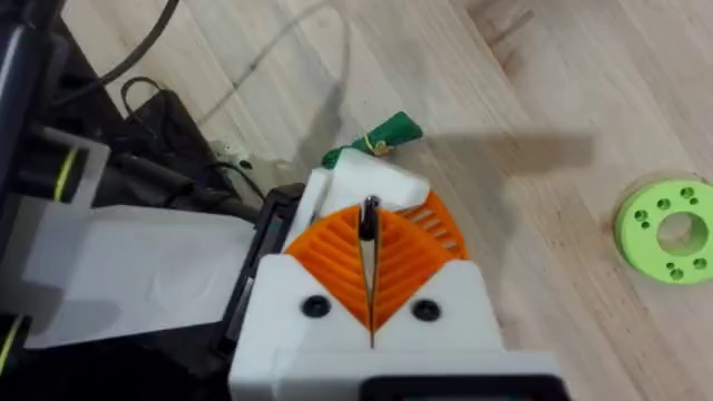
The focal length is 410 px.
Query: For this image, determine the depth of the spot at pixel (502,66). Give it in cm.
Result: It's roughly 37 centimetres from the lens.
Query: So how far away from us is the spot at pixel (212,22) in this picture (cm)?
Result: Around 42 centimetres.
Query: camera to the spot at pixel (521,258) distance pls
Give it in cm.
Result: 38 centimetres, roughly.
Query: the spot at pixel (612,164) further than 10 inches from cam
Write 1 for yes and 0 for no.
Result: 1
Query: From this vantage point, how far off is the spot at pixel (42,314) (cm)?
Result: About 14 centimetres.
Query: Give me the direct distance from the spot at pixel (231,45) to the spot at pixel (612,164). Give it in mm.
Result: It's about 381 millimetres.
